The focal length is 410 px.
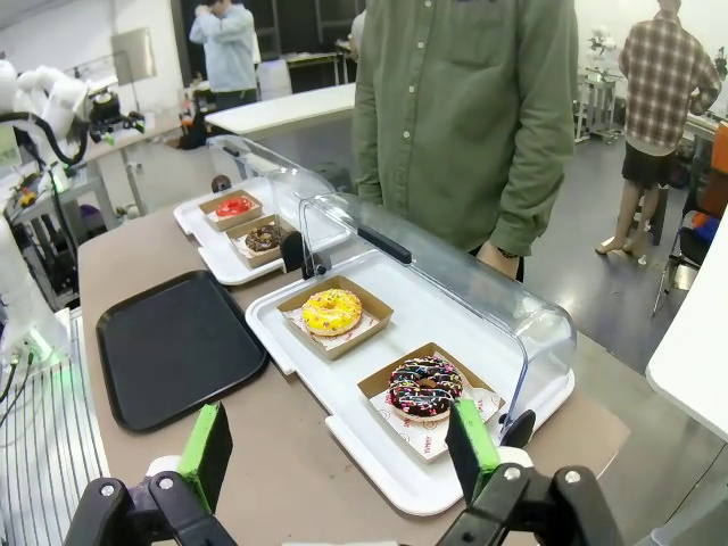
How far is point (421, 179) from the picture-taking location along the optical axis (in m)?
0.693

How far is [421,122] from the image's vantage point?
64.7 centimetres

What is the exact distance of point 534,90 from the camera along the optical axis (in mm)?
535

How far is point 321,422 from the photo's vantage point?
533 mm

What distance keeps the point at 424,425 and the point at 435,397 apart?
0.037 meters

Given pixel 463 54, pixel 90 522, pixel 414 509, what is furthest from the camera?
pixel 463 54

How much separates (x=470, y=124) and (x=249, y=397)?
536 mm

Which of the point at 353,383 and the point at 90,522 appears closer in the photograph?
the point at 90,522

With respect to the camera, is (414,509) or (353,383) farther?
(353,383)

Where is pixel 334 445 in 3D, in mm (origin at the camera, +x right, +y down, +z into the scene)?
(-29, 202, 500)

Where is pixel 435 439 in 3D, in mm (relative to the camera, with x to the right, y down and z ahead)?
(90, 179, 457)

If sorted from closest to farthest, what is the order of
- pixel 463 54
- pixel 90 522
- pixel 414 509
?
pixel 90 522 → pixel 414 509 → pixel 463 54

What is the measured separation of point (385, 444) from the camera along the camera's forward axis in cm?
48.0

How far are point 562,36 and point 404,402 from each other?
561 millimetres

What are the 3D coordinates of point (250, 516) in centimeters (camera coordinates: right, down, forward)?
(-12.9, 27.9, 43.7)

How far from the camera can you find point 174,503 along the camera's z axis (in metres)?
0.085

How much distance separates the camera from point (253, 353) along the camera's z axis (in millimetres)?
641

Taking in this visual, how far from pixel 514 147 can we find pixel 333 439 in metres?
0.525

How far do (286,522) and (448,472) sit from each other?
196mm

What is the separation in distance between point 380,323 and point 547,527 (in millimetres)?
548

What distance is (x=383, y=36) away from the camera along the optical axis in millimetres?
640

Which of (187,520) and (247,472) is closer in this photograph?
(187,520)

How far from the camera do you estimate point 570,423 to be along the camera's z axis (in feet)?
1.477
